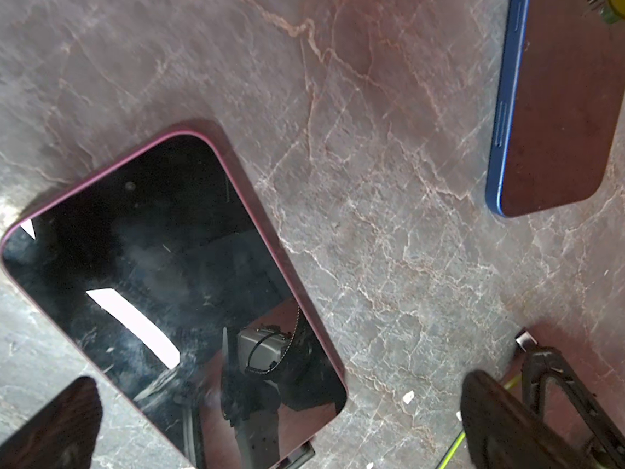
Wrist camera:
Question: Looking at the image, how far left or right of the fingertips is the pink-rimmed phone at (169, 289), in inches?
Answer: 1.6 to the left

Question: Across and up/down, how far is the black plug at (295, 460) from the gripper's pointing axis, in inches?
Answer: 0.2 to the right, then 4.1 down

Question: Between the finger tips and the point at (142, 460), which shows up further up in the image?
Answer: The finger tips.

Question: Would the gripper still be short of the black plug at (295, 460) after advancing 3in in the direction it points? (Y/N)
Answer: N.

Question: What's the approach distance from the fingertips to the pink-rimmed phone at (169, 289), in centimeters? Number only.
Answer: 3.8

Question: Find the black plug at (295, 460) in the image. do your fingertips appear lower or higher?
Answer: Higher.

